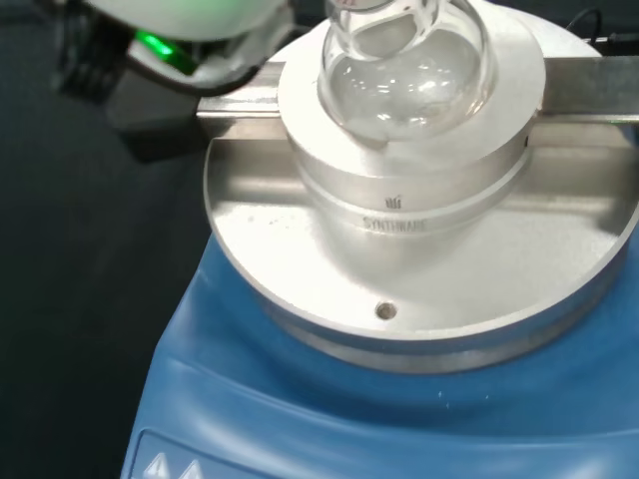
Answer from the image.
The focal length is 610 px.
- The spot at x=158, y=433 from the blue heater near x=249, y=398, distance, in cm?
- Roughly 3.2 cm
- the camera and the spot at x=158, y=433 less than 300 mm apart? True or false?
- True
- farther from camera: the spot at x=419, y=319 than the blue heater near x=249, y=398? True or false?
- False
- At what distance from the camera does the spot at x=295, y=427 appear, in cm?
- Roughly 19.4 cm
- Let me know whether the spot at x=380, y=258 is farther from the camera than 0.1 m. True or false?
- True
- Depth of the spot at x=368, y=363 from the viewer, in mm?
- Roughly 193 mm
